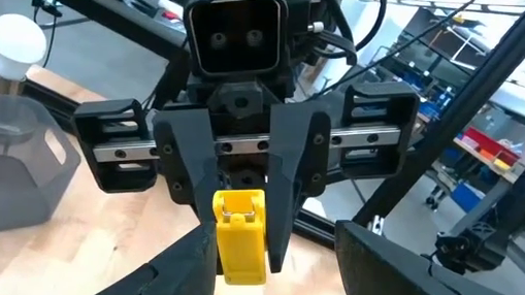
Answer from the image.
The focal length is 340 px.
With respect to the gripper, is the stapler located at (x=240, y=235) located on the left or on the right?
Left, that's it.
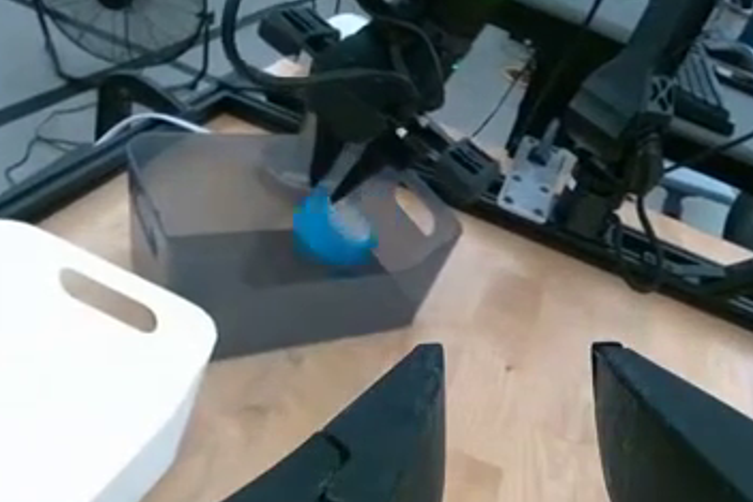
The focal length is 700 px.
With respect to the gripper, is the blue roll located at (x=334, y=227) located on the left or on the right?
Left, that's it.
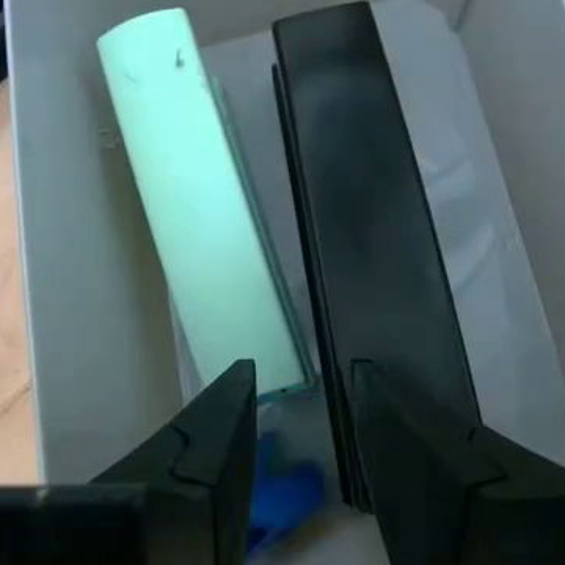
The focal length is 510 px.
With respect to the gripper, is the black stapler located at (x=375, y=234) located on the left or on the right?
Right, that's it.
